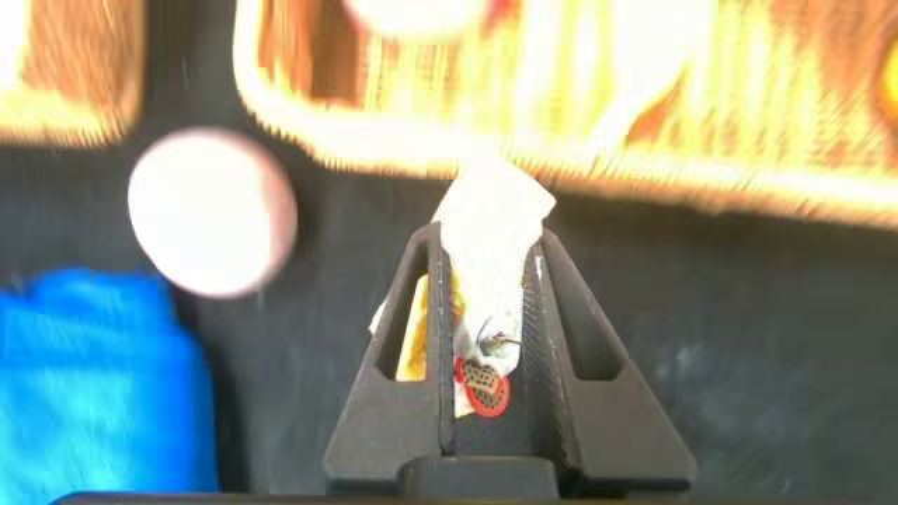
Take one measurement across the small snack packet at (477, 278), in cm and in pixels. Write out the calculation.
Actual span ≈ 5.1 cm
Opposite edges: (460, 354), (505, 161)
Span in the image = √((505 - 460)² + (354 - 161)²) = 198 px
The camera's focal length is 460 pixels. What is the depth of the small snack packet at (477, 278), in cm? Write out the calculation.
Depth = focal length · actual span / span in the image = 460 · 5.1 / 198 = 11.8 cm
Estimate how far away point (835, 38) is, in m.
0.23
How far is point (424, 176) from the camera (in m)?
0.23
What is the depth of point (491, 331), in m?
0.12
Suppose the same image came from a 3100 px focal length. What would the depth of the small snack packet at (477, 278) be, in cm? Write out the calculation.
Depth = focal length · actual span / span in the image = 3100 · 5.1 / 198 = 79.8 cm
